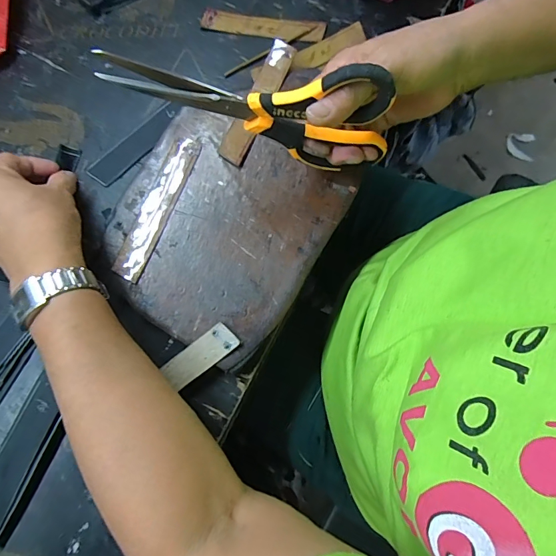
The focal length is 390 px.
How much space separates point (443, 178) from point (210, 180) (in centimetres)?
102.2

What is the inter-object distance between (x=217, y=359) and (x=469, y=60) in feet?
0.907

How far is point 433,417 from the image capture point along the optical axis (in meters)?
0.208

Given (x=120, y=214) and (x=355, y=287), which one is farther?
(x=355, y=287)

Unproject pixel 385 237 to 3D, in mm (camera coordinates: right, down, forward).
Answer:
(124, -47, 451)

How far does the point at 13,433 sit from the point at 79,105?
0.296m

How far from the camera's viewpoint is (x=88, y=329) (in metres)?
0.244

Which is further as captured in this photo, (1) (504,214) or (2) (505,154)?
(2) (505,154)

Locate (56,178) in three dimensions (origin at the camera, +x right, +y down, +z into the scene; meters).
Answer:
(-0.181, -0.081, 0.313)

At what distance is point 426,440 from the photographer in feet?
0.680

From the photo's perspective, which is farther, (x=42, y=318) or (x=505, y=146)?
(x=505, y=146)

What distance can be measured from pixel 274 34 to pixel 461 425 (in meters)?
0.386

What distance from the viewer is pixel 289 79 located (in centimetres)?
35.7

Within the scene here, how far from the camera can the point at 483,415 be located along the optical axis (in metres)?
0.185

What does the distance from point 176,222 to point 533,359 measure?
0.267m

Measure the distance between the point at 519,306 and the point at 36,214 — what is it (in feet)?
1.028

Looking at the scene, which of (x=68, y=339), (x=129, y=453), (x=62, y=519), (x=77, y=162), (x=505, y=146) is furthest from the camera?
(x=505, y=146)

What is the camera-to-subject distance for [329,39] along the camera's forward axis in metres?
0.384

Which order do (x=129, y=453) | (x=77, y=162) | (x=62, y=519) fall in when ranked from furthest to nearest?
(x=77, y=162) > (x=62, y=519) > (x=129, y=453)

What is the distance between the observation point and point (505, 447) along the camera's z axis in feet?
0.552

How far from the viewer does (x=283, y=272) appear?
1.056 feet

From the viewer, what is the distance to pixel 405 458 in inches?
8.65

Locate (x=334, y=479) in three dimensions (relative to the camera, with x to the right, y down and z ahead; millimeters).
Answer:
(56, 200, 388)
